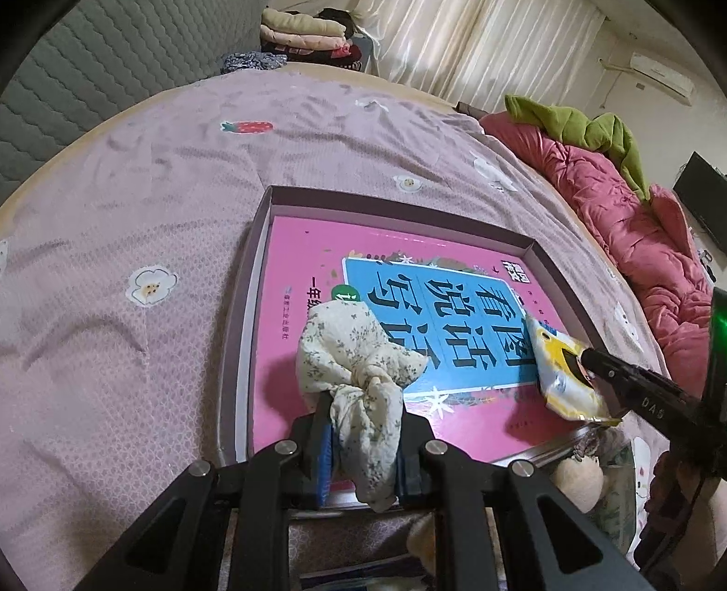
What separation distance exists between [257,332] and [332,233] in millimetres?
115

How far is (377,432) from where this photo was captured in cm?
8.0

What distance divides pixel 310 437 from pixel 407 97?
1.160 metres

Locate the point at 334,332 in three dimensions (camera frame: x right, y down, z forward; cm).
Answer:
(-1.2, 1.6, 12.0)

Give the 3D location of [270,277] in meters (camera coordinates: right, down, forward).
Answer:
(-0.063, -0.013, 0.185)

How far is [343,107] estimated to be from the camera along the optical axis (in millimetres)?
480

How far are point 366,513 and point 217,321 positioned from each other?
13.2 centimetres

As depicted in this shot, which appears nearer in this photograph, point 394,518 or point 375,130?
point 394,518

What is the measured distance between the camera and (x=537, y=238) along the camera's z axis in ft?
1.146

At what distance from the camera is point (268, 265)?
0.192 metres

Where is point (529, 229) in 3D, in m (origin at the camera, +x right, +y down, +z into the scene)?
(0.235, -0.099, 0.351)

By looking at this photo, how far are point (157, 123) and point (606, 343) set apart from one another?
70.6cm

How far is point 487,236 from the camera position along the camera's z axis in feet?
0.948

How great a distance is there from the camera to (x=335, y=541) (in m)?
0.088

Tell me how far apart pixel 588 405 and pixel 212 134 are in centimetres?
48.9

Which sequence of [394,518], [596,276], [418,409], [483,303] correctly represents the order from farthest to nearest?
1. [596,276]
2. [483,303]
3. [418,409]
4. [394,518]

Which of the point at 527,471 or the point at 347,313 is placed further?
the point at 347,313

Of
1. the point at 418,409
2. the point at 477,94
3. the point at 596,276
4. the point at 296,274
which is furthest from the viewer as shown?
the point at 477,94

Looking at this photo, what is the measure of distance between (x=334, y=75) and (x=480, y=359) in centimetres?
122.0

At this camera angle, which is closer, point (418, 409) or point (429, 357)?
point (418, 409)

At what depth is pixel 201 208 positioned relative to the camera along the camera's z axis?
209 mm

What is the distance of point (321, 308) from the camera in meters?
0.128

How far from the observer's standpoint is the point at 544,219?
43.6 centimetres
